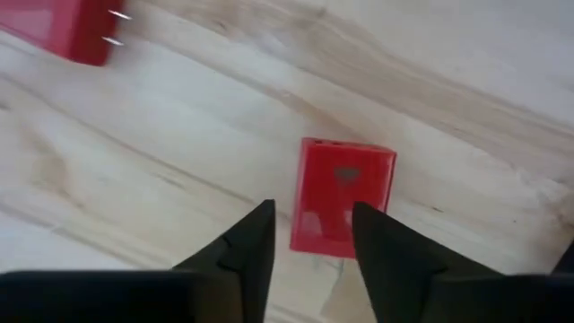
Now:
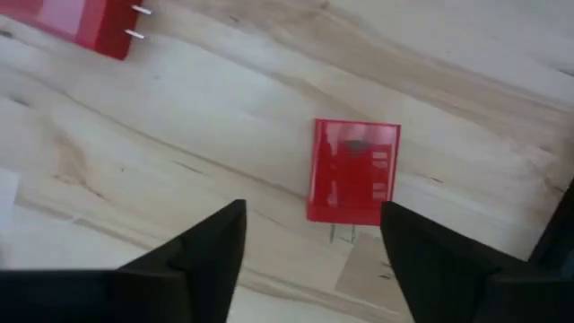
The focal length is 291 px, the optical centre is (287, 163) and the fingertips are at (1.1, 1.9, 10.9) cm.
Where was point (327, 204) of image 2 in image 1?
[313, 233]
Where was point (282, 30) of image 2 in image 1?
[273, 39]
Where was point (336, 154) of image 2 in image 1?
[324, 181]
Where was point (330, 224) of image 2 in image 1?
[315, 254]
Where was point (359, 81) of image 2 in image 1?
[356, 98]
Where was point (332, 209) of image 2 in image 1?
[317, 239]
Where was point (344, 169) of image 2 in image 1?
[333, 197]
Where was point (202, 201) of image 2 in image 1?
[185, 218]
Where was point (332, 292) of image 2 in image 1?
[316, 317]
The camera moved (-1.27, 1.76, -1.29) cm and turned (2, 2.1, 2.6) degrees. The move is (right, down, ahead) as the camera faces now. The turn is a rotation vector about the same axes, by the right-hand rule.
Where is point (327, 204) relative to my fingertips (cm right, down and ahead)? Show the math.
In image 1: (313, 233)
Lens distortion: small
With the camera's turn undone = (313, 233) rotated by (-2, -2.1, -2.6) degrees = (306, 243)
Parallax in y = 243 - 204 = 39 px
Pixels from centre = 243 - 163 = 80 px
Depth = (focal length * move down - pixels from centre * move ahead) / parallax = (291 * 1.76 - 80 * (-1.29)) / 39 = (512.16 - (-103.2)) / 39 = 615.36 / 39 = 15.8 cm
Right of the camera = (x - centre x) * depth / focal length = (327 - 287) * 15.8 / 291 = 2.2 cm
Down from the camera = (y - centre y) * depth / focal length = (204 - 163) * 15.8 / 291 = 2.2 cm
From the fingertips = (right, down, depth) - fingertips = (2.2, 2.2, 15.8) - (1.1, 1.9, 10.9) = (1.1, 0.3, 4.9) cm
Between the fingers? no
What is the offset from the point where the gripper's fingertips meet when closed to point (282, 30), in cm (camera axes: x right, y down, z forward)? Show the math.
In image 1: (273, 39)
Lens distortion: small
With the camera's turn undone = (273, 39) rotated by (-2, -2.1, -2.6) degrees = (257, 51)
Parallax in x = 257 - 282 = -25 px
Pixels from centre = 257 - 287 = -30 px
Depth = (focal length * move right - pixels from centre * move ahead) / parallax = (291 * (-1.27) - (-30) * (-1.29)) / (-25) = (-369.57 - 38.7) / (-25) = -408.27 / (-25) = 16.3 cm
Right of the camera = (x - centre x) * depth / focal length = (282 - 287) * 16.3 / 291 = -0.3 cm
Down from the camera = (y - centre y) * depth / focal length = (30 - 163) * 16.3 / 291 = -7.4 cm
From the fingertips = (right, down, depth) - fingertips = (-0.3, -7.4, 16.3) - (1.1, 1.9, 10.9) = (-1.4, -9.3, 5.4) cm
Between the fingers? no
